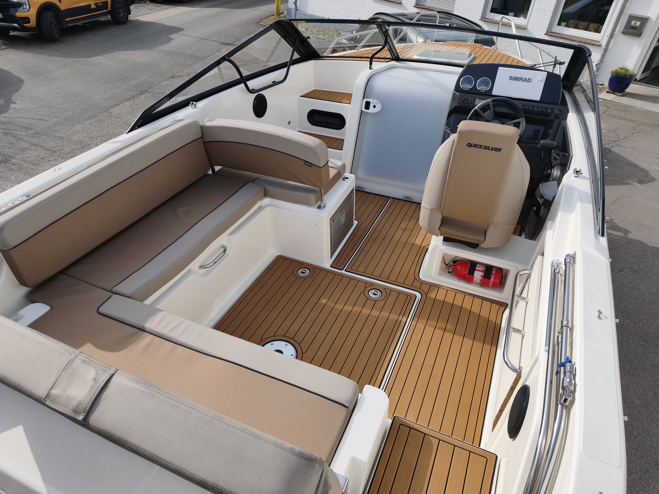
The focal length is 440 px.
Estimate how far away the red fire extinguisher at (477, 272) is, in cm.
253.5
